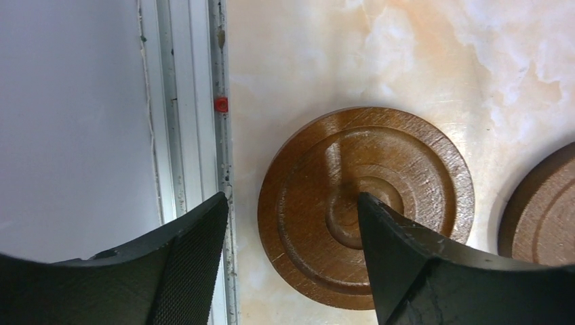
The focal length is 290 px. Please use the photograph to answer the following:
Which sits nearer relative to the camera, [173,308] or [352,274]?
[173,308]

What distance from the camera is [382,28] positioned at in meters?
0.14

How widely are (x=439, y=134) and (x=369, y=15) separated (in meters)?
0.07

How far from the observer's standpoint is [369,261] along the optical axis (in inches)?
5.02

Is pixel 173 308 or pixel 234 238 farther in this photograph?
pixel 234 238

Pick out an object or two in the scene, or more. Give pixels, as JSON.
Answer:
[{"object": "aluminium rail", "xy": [197, 135]}]

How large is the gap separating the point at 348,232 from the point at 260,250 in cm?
5.0

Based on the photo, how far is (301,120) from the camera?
0.15 m

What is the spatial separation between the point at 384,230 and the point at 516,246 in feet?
0.32

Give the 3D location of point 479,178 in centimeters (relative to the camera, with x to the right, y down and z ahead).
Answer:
(9.9, 0.8, 15.4)

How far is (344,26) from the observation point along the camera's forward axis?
137mm

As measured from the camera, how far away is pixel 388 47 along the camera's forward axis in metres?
0.14

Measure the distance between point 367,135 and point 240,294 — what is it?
11.5 centimetres

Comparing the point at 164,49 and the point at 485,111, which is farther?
the point at 164,49

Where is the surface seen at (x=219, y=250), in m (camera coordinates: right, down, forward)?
(-0.033, 0.040, 0.132)

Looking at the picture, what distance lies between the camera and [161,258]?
0.07 meters

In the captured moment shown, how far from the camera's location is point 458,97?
5.68 inches

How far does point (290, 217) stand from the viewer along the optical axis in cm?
15.2
